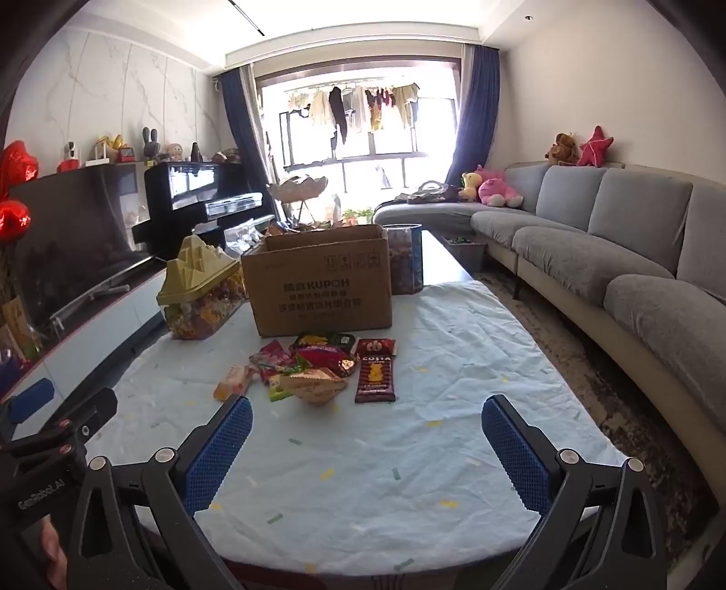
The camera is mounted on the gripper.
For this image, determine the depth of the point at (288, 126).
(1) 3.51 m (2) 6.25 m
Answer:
1
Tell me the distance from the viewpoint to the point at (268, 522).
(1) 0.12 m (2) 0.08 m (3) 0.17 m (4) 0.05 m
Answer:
3
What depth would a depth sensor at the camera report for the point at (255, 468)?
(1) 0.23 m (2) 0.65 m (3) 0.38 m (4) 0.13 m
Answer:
1
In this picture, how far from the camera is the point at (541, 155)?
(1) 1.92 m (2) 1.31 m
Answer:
1
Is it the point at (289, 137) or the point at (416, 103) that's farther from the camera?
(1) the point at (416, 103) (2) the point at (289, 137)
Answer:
2
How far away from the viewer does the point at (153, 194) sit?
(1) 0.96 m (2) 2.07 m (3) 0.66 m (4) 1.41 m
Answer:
4
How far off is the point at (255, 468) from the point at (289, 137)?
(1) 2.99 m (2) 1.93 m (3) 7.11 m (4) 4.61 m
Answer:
4
